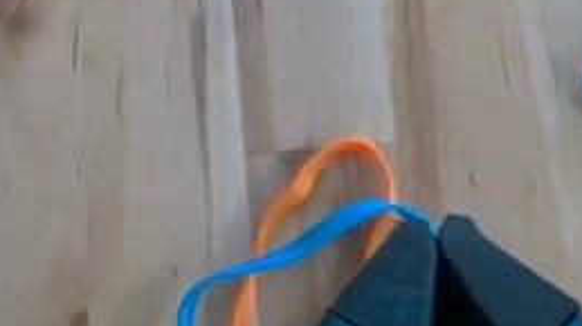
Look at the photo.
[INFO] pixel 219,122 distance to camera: 0.211 m
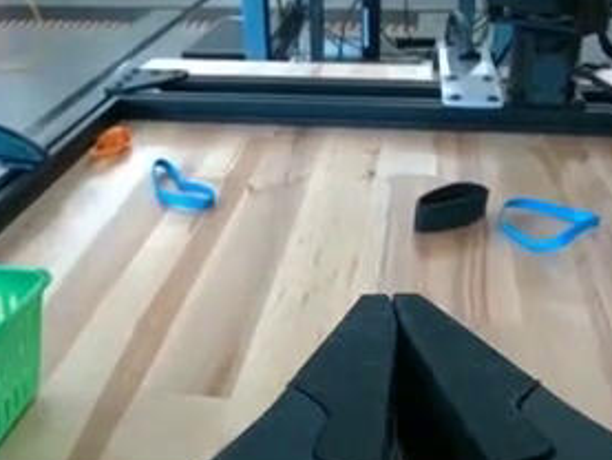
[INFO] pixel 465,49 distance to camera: 0.702 m
